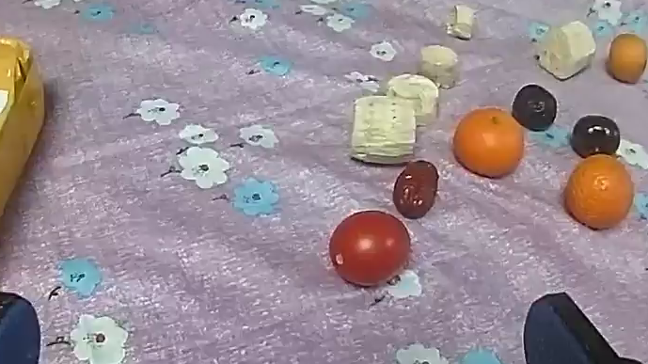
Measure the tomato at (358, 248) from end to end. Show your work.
Physical size ≈ 3.1 cm
Edge pixels: (328, 248), (411, 248)
Apparent size = 411 - 328 = 83 px
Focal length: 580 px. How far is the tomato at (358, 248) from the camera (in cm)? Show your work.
Distance from the camera = focal length * physical size / apparent size = 580 * 3.1 / 83 = 21.7 cm
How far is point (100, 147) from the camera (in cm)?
27.0
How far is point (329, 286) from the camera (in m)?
0.21
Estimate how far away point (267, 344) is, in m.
0.19
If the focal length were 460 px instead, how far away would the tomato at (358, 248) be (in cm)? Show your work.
Distance from the camera = focal length * physical size / apparent size = 460 * 3.1 / 83 = 17.2 cm
